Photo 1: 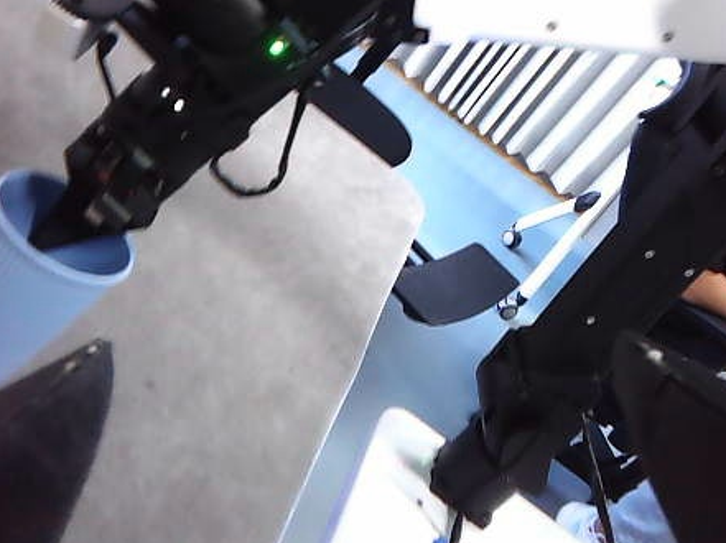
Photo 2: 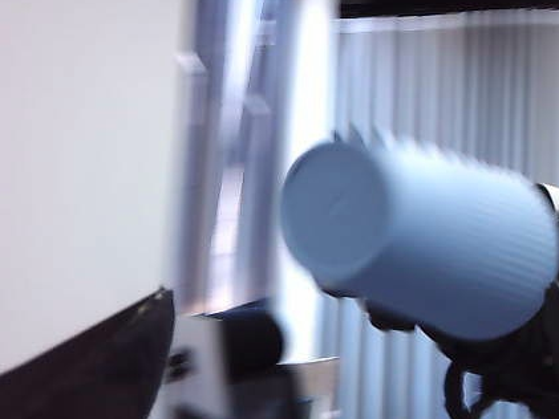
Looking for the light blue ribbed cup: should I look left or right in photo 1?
left
